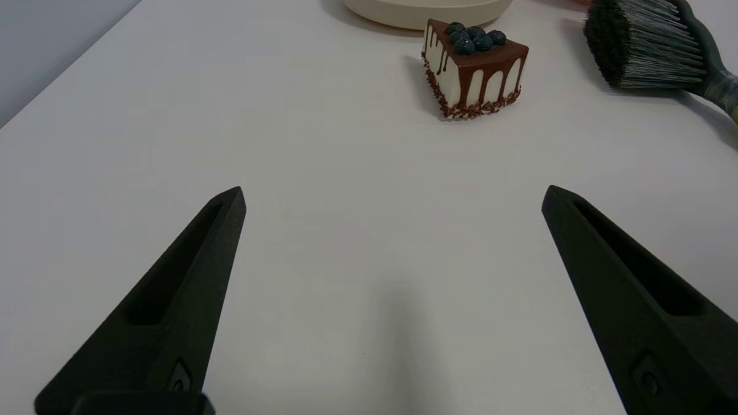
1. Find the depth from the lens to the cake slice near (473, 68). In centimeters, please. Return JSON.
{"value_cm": 27.8}
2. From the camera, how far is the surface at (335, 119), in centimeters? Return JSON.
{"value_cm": 30.8}
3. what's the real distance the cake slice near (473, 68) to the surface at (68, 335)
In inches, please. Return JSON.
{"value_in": 11.1}
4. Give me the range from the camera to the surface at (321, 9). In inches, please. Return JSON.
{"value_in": 18.3}
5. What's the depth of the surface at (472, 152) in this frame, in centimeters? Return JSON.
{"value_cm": 28.2}
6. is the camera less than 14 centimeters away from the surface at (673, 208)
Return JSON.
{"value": false}
